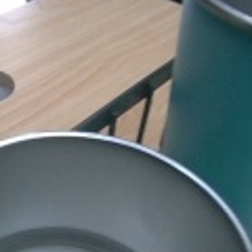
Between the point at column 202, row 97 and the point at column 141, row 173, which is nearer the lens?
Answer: the point at column 141, row 173
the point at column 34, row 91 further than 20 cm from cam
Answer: yes
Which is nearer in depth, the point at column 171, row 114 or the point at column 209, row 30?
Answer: the point at column 209, row 30
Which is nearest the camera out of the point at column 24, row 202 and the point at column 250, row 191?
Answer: the point at column 24, row 202
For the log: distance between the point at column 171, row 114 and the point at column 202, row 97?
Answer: approximately 2.7 cm
